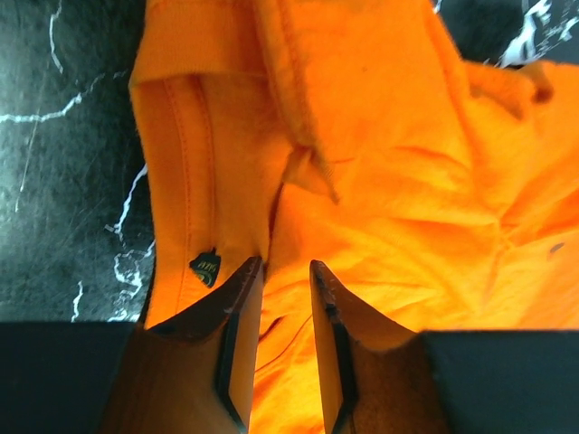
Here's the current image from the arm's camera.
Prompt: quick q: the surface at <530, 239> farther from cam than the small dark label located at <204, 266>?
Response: Yes

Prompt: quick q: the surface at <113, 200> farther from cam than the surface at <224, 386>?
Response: Yes

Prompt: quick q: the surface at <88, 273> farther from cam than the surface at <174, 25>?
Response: Yes

